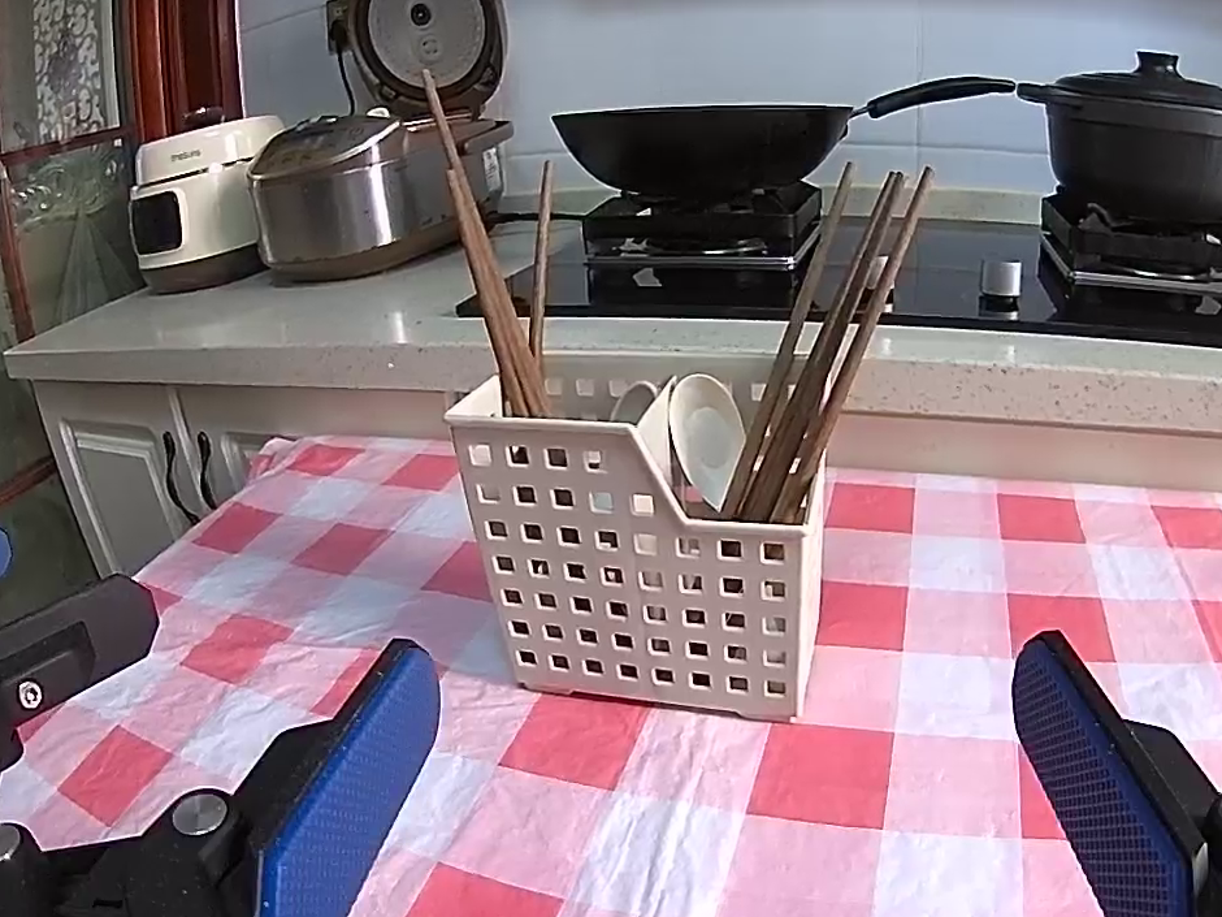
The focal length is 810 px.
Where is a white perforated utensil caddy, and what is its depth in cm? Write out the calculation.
Pixel: (625, 597)
Edges: (470, 515), (820, 559)
Apparent span = sqrt((820 - 470)^2 + (559 - 515)^2) = 353 px
True span ≈ 14.6 cm
Depth = focal length * true span / apparent span = 810 * 14.6 / 353 = 33.5 cm
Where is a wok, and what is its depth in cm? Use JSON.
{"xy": [697, 156], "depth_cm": 69.5}
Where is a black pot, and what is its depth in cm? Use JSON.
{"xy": [1152, 145], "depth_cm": 59.6}
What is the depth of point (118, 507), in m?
0.833
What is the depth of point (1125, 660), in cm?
36.3
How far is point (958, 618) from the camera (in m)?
0.409
